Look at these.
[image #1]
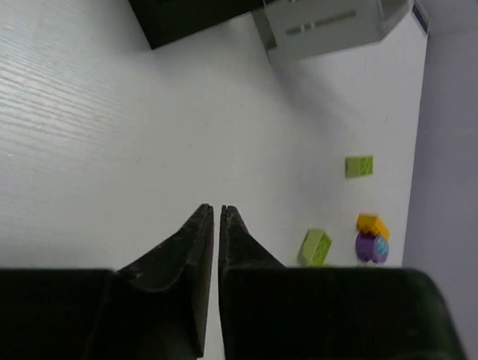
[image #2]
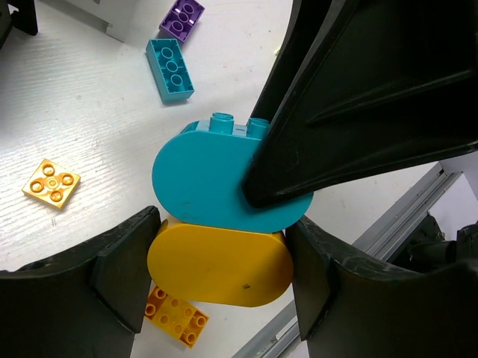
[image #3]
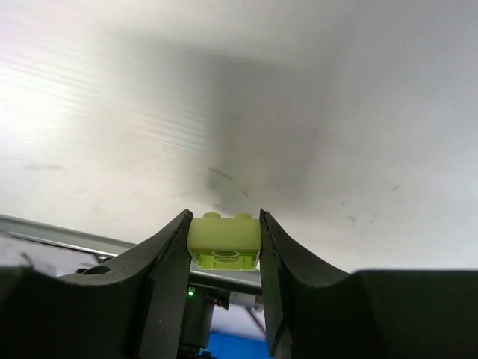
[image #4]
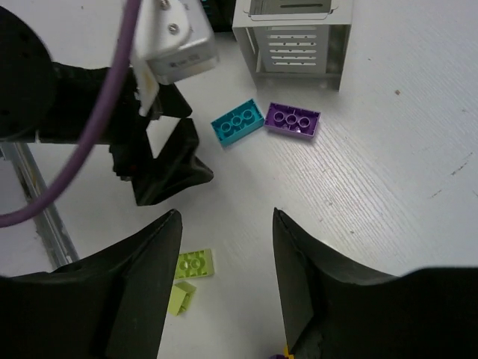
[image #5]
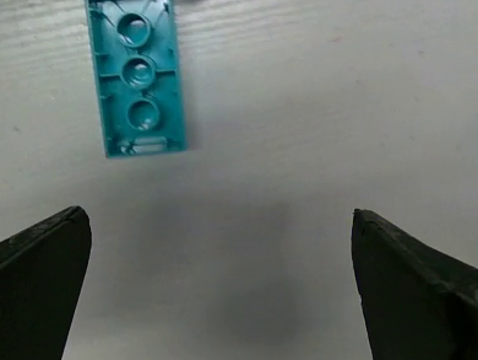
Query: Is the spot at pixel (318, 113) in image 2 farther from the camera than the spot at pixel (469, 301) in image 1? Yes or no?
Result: No.
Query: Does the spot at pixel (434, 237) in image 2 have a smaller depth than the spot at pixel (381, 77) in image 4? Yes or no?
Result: No.
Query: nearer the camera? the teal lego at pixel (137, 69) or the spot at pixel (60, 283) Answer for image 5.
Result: The spot at pixel (60, 283).
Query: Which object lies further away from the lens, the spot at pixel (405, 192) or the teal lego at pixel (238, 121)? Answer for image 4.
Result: The teal lego at pixel (238, 121).
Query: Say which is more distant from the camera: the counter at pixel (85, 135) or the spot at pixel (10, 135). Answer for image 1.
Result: The counter at pixel (85, 135).
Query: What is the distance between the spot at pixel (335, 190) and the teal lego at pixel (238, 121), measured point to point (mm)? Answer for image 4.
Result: ~151mm.
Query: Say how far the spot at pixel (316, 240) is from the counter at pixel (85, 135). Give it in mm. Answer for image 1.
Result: ~324mm.
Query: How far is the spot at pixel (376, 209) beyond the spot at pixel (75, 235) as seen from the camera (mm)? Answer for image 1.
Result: ~382mm.
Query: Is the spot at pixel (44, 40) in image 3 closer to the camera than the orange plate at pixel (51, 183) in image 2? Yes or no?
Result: Yes.
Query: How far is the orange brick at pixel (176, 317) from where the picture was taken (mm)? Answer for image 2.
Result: ~267mm.
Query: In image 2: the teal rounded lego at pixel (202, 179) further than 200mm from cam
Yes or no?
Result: No.
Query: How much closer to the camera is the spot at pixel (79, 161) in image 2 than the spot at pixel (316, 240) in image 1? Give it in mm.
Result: 199mm.
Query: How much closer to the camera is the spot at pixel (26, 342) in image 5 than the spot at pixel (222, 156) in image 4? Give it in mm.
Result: 290mm.
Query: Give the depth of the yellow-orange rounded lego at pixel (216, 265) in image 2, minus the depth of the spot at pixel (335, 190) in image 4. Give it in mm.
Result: -229mm.
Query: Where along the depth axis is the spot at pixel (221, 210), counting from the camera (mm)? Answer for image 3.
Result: ~192mm.
